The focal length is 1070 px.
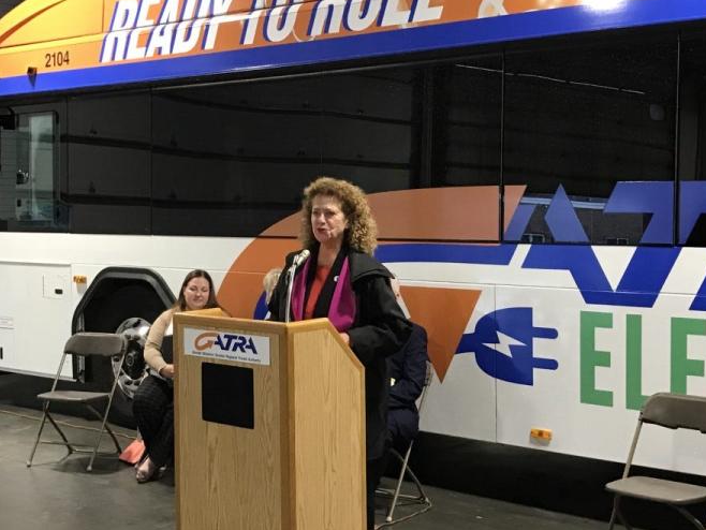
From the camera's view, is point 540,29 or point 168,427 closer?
point 540,29

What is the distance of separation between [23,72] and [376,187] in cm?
342

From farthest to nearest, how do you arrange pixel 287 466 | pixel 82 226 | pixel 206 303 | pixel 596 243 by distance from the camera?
1. pixel 82 226
2. pixel 206 303
3. pixel 596 243
4. pixel 287 466

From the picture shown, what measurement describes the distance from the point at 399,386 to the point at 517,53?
1739mm

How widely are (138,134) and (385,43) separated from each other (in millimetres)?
2142

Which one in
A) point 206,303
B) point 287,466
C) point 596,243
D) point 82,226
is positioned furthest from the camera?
point 82,226

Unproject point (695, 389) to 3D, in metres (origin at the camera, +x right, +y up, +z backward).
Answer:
(1.52, -0.56, -4.80)

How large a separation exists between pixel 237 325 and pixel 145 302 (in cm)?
368

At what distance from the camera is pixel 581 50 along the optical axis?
5082 millimetres

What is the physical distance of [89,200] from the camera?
24.3 ft

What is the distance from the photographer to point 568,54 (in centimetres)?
512

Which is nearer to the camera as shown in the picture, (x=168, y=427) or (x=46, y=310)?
(x=168, y=427)

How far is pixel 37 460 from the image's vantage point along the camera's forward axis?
6.55 m

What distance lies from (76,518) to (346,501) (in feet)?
6.92

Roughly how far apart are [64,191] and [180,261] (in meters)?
1.32

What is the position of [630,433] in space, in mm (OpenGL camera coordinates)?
(1282, -782, -4988)

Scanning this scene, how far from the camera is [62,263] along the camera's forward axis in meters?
7.60

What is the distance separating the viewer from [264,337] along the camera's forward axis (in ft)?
11.9

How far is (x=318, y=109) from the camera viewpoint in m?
6.02

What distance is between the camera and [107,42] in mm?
7199

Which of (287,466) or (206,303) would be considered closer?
(287,466)

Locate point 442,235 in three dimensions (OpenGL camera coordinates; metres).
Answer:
(0.46, 0.15, -5.56)

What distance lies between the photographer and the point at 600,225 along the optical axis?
199 inches
